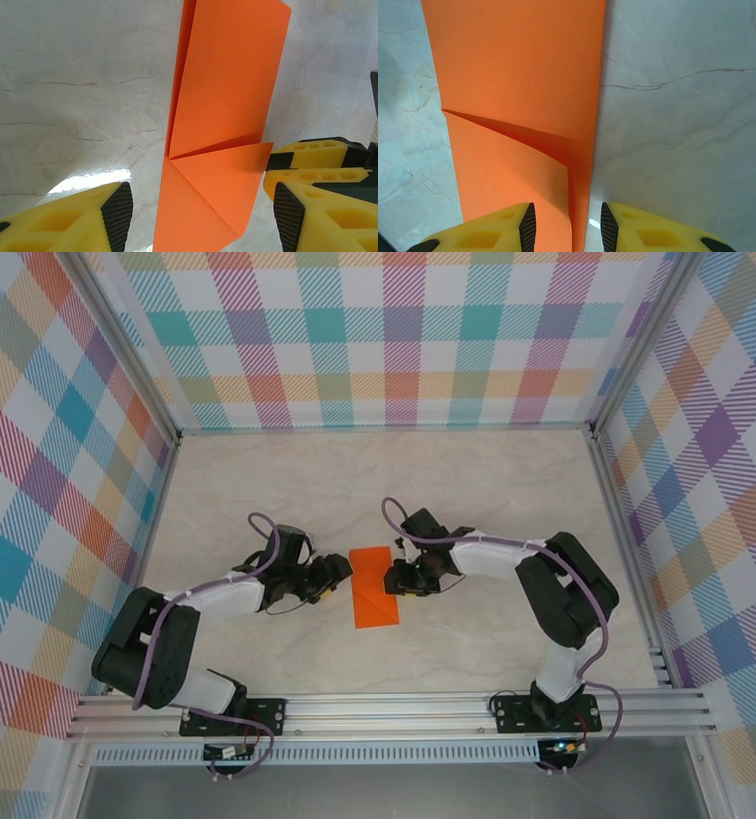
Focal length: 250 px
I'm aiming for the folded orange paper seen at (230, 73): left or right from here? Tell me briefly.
Relative to my fingers, the folded orange paper seen at (230, 73) is on my right.
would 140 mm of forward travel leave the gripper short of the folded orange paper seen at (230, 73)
no
